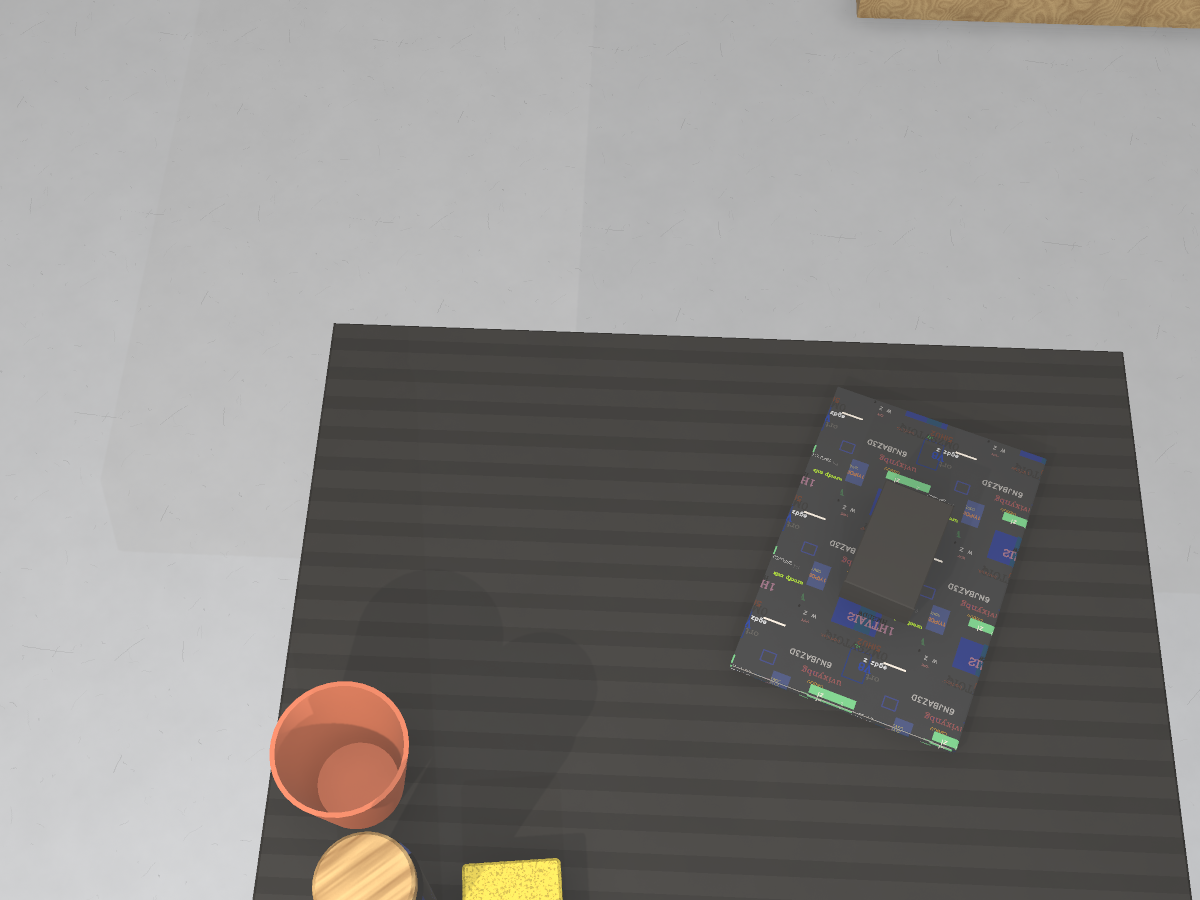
does point (x=107, y=198) sit closer to the lens than the book at (x=954, y=599) does
(Y/N)
Answer:
N
Is point (x=915, y=333) at a shallower depth than the box at (x=896, y=552)? (Y/N)
Answer:
N
How far into the scene is the cup at (x=341, y=754), counting from the camera? Tell me briefly.
Answer:
That's 1006 millimetres.
